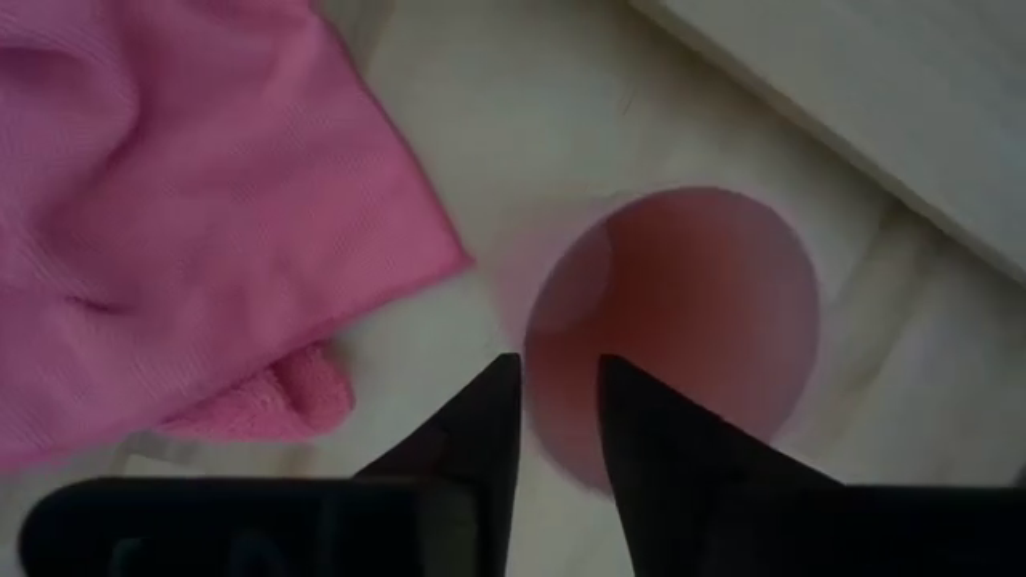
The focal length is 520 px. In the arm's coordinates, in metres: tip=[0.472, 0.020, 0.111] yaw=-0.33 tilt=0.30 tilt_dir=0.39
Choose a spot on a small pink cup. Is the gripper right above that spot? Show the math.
Small pink cup: pixel (664, 279)
Where the gripper would land: (478, 297)
Offset right in the image ≈ 0.048 m
Offset up in the image ≈ 0.015 m
Image right, in the arm's axes = (cos(yaw), sin(yaw)) = (cos(-0.33), sin(-0.33)) = (0.946, -0.324)
Image up, in the arm's axes = (-sin(yaw), cos(yaw)) = (0.324, 0.946)
Move = offset right · image right + offset up · image up = 0.048 · (0.946, -0.324) + 0.015 · (0.324, 0.946) = (0.050, -0.001) m
Target = tip + move = (0.472, 0.020) + (0.050, -0.001) = (0.522, 0.019) m
Length of the move = √(0.050² + (-0.001)²) = 0.050 m
Lined up (within 0.02 m)? 0.050 ≥ 0.02, so no
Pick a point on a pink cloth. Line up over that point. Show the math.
Pink cloth: pixel (222, 217)
Where the gripper would land: (478, 297)
Offset right in the image ≈ -0.095 m
Offset up in the image ≈ 0.035 m
Image right, in the arm's axes = (cos(yaw), sin(yaw)) = (cos(-0.33), sin(-0.33)) = (0.946, -0.324)
Image up, in the arm's axes = (-sin(yaw), cos(yaw)) = (0.324, 0.946)
Move = offset right · image right + offset up · image up = -0.095 · (0.946, -0.324) + 0.035 · (0.324, 0.946) = (-0.079, 0.064) m
Target = tip + move = (0.472, 0.020) + (-0.079, 0.064) = (0.393, 0.084) m
Length of the move = √((-0.079)² + 0.064²) = 0.102 m
Lined up before moving (within 0.02 m)? 0.102 ≥ 0.02, so no
